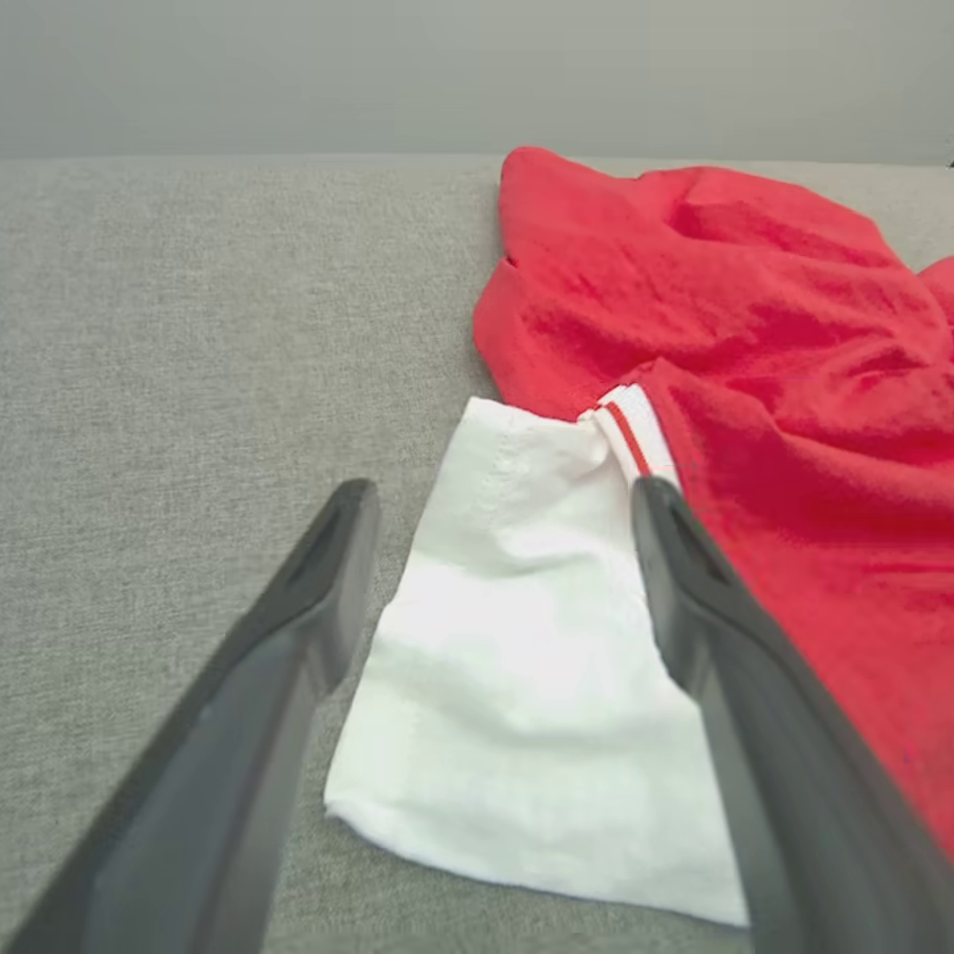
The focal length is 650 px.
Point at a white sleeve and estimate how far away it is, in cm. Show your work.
Pixel: (508, 636)
Opposite edges: (530, 889), (608, 442)
Size in pixels = sqrt((608 - 530)**2 + (889 - 442)**2) = 454 px
Physical size ~ 11.3 cm
Depth = focal length * physical size / size in pixels = 650 * 11.3 / 454 = 16.2 cm
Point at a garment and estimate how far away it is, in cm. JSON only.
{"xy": [889, 439], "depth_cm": 22.0}
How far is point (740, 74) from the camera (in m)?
0.59
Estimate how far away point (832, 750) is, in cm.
6.1
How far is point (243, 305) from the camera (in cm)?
24.8
